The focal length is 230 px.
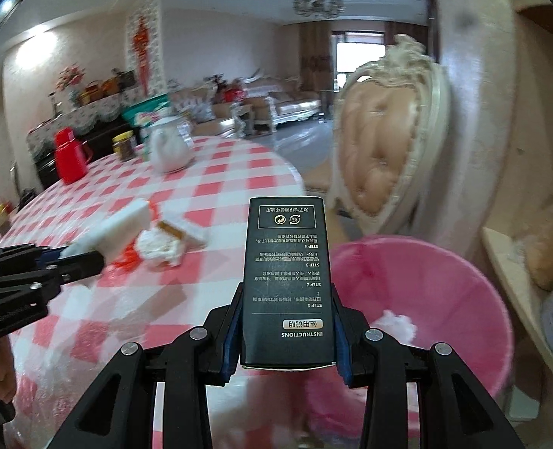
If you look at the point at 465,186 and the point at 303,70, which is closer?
the point at 465,186

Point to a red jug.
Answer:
(70,155)

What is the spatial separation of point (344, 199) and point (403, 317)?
22.21 inches

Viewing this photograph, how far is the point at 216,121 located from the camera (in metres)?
2.855

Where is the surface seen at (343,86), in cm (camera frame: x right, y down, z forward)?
(23.8, -50.7, 72.2)

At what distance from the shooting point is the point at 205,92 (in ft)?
10.378

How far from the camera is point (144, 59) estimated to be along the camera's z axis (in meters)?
1.899

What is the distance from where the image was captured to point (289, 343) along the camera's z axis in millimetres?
85

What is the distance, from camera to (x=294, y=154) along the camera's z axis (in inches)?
126.31

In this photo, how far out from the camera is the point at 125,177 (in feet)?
2.028

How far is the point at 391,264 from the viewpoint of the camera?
28.7cm

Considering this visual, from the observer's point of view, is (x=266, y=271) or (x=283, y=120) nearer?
(x=266, y=271)

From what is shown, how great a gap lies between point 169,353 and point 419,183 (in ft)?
1.559

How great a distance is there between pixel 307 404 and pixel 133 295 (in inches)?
9.54

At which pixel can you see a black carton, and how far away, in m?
(286, 282), 0.098 m

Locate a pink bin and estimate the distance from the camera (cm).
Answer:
(436, 286), 26.9 cm

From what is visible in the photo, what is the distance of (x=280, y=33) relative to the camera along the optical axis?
417.0 cm

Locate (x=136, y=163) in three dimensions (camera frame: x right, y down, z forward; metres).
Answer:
(-0.512, -0.224, 0.724)

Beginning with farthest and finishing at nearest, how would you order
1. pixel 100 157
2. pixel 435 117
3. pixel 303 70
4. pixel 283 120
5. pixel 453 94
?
pixel 303 70 → pixel 283 120 → pixel 100 157 → pixel 453 94 → pixel 435 117

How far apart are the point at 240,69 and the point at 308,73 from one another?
194.7cm
